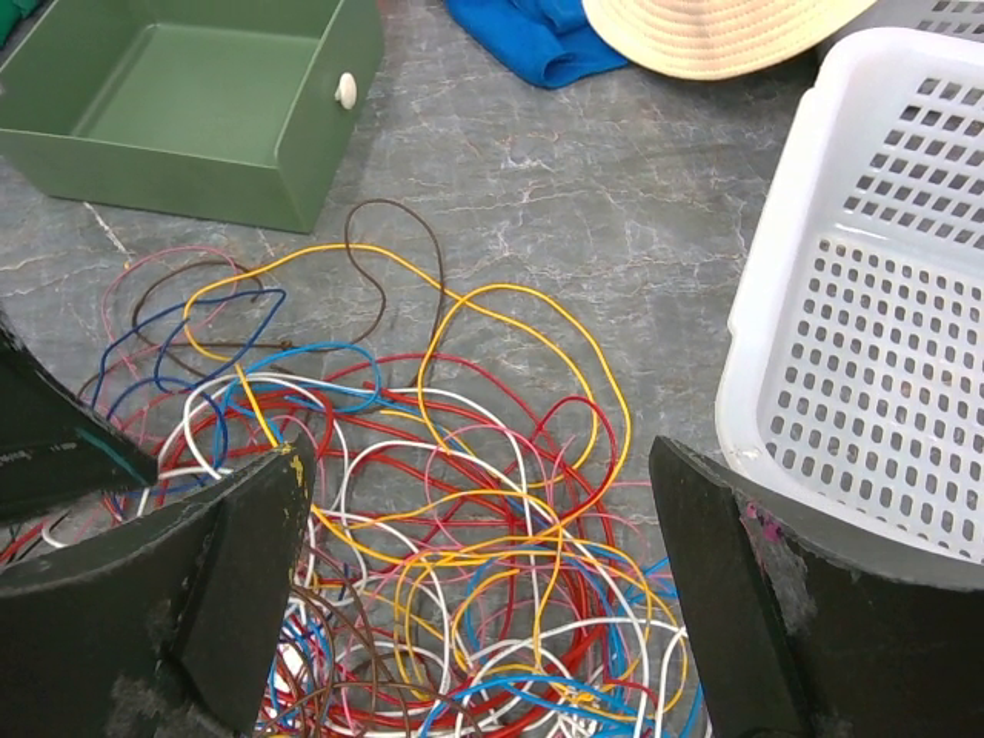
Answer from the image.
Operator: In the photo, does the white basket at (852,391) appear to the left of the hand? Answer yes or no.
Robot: No.
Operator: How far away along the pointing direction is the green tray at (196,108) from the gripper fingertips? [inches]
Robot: 13.3 inches in the pointing direction.
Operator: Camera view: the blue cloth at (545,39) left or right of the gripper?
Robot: Right, no doubt.
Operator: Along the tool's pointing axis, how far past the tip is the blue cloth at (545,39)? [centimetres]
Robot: Around 37.8 centimetres to go.
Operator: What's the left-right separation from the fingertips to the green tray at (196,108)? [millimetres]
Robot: Probably 205 millimetres left.
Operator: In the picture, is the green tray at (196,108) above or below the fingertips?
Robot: In the picture, the green tray at (196,108) is above the fingertips.
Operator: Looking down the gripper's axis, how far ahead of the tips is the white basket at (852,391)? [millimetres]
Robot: The white basket at (852,391): 114 millimetres.
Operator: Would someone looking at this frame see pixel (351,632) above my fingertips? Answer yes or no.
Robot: No.
